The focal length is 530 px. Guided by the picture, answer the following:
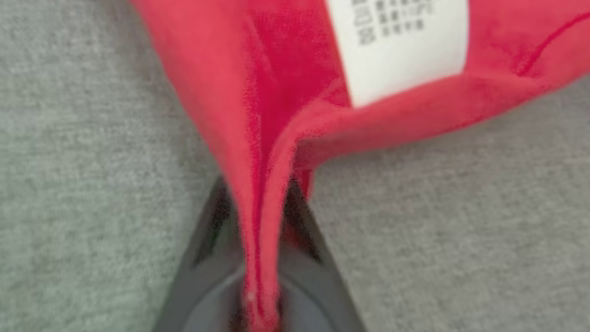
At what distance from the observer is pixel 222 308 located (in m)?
0.072

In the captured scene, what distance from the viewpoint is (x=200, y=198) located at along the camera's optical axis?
9.8cm

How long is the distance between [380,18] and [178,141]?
4.4cm

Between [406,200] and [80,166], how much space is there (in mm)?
66

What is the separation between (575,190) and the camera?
13.0 centimetres

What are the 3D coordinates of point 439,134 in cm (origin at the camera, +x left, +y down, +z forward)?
(-3.3, -0.7, 12.4)

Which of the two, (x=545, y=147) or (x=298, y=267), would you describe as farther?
(x=545, y=147)

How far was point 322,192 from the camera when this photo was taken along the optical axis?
107 millimetres

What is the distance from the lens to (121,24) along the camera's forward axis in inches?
4.37

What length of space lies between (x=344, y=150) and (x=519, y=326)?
49 millimetres

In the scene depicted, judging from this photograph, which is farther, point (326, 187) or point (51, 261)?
point (326, 187)

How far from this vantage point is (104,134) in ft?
0.321

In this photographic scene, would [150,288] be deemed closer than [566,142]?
Yes

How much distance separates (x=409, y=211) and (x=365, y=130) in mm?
23

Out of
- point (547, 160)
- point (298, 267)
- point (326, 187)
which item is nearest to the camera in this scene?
point (298, 267)

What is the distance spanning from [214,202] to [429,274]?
1.83 inches

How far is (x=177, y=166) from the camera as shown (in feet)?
0.327

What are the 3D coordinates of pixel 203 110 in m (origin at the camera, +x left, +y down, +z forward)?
(0.016, -0.010, 0.093)

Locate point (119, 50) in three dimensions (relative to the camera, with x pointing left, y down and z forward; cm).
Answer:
(3.7, -2.4, 10.8)

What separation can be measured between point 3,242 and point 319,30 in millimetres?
77

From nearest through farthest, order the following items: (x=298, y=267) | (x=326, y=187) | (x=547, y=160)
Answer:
(x=298, y=267) → (x=326, y=187) → (x=547, y=160)

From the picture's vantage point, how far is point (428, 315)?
0.104 m

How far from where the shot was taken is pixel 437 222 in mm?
114
